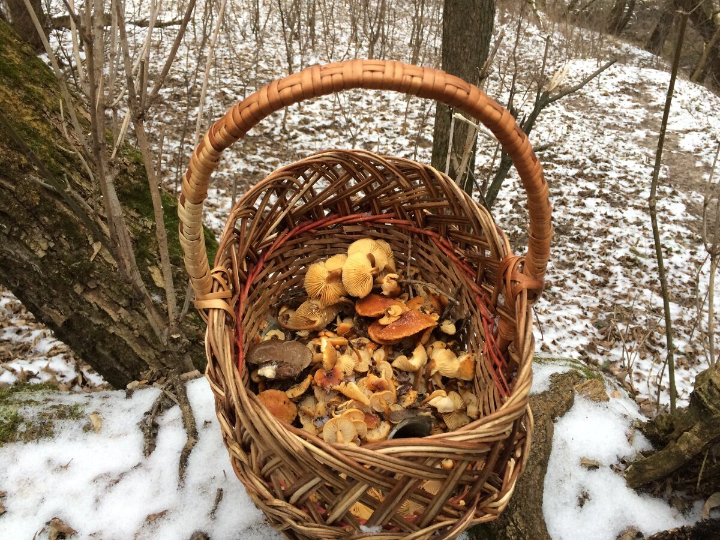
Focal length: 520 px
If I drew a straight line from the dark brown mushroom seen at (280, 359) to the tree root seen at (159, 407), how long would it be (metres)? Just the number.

0.168

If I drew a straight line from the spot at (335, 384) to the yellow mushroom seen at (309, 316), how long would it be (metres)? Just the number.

0.093

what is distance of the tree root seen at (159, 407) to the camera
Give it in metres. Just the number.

0.559

